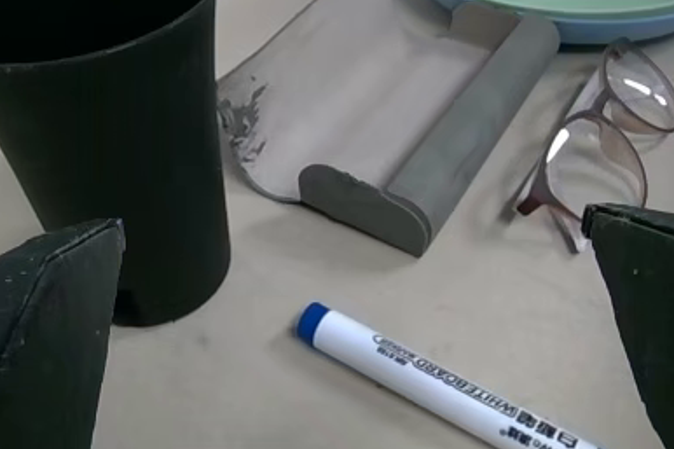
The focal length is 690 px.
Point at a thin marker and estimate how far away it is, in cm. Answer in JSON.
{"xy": [465, 404], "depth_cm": 19.5}
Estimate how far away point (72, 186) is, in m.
0.19
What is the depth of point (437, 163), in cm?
25.9
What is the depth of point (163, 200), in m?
0.20
